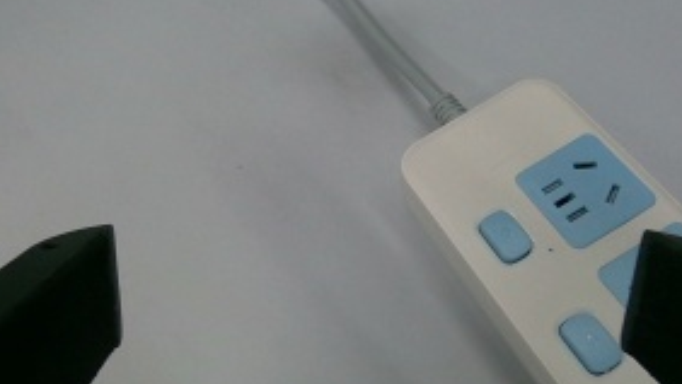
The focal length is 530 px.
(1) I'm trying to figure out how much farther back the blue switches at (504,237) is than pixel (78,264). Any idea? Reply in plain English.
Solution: 0.102 meters behind.
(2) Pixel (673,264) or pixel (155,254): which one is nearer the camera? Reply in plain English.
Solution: Pixel (673,264) sits closer.
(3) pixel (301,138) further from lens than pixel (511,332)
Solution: Yes
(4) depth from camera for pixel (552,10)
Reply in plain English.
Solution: Somewhere near 0.253 meters.
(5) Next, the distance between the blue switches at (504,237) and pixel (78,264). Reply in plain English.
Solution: That's roughly 0.140 meters.
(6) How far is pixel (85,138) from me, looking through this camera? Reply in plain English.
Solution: 0.271 meters, roughly.
